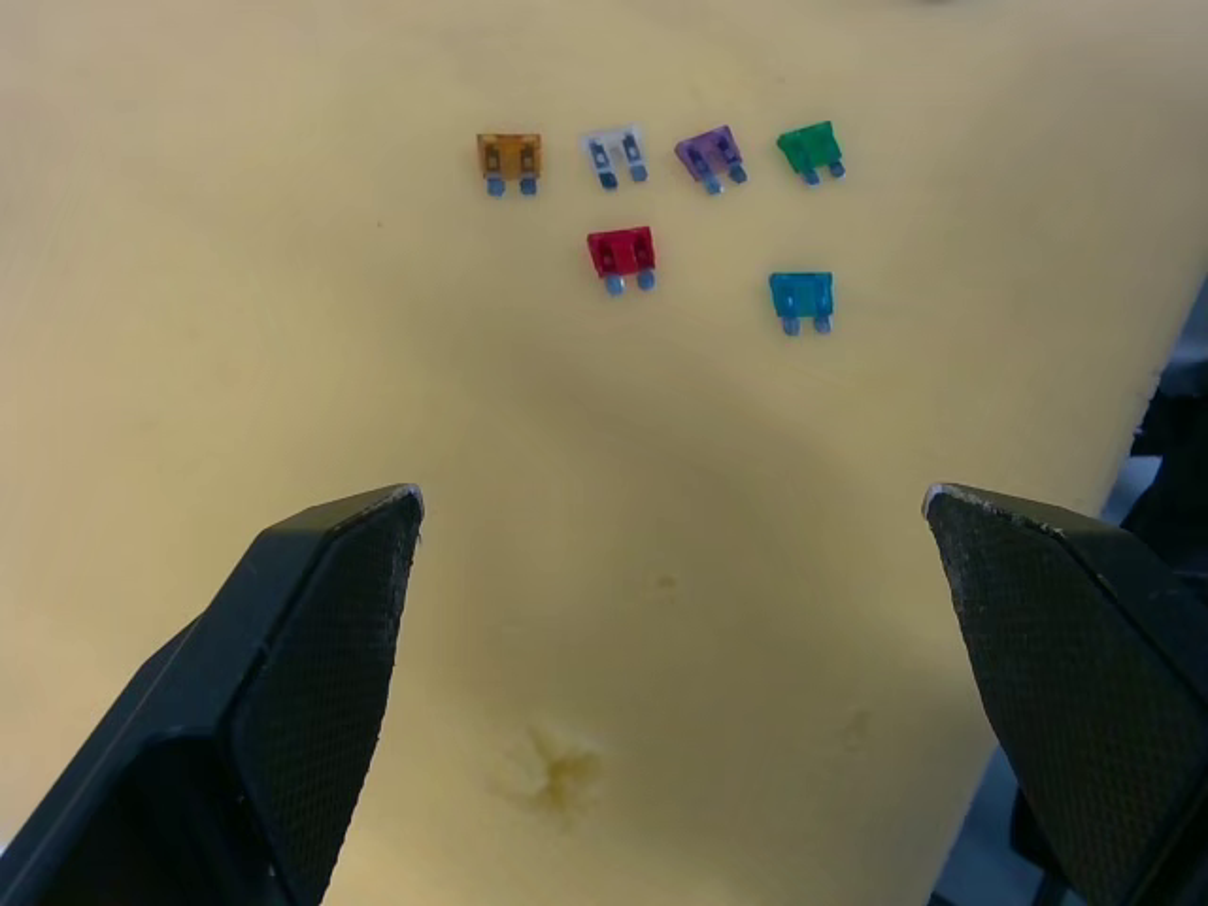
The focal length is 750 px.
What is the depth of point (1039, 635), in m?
0.078
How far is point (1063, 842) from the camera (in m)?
0.073
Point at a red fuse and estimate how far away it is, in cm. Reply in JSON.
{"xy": [623, 253], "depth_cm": 21.6}
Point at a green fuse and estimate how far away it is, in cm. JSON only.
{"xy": [812, 150], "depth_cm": 23.4}
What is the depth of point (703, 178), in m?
0.228
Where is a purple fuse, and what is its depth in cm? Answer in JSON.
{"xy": [710, 151], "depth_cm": 23.0}
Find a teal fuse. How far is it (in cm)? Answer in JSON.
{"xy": [799, 293], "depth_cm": 21.9}
